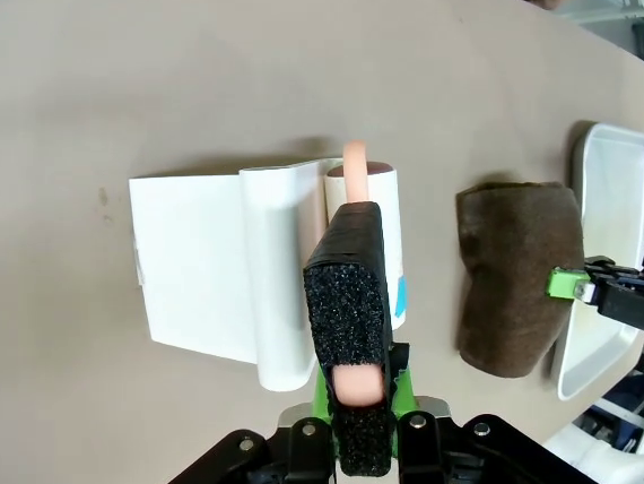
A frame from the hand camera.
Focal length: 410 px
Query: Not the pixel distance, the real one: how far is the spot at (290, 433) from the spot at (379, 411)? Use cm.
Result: 2.6 centimetres
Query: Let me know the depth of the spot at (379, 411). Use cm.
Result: 10.7 centimetres
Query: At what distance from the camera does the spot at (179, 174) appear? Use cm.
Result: 23.6 centimetres
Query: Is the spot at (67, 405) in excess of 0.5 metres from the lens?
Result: no
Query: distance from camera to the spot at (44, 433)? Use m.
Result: 0.219 metres
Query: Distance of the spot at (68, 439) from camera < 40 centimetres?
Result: yes
